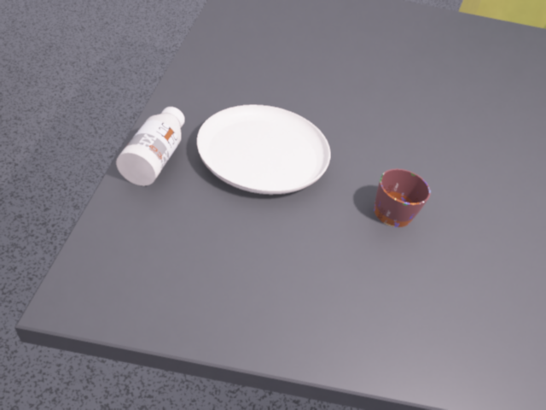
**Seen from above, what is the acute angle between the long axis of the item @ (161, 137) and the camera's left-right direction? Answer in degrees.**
76

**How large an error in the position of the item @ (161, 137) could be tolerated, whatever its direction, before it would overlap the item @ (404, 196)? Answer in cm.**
25.0

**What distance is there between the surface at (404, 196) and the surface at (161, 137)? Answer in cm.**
30.5

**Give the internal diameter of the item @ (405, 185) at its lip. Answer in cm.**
5.7

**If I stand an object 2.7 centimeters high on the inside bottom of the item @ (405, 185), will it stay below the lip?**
Yes

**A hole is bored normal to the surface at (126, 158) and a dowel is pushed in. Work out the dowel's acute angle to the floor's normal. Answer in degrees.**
90

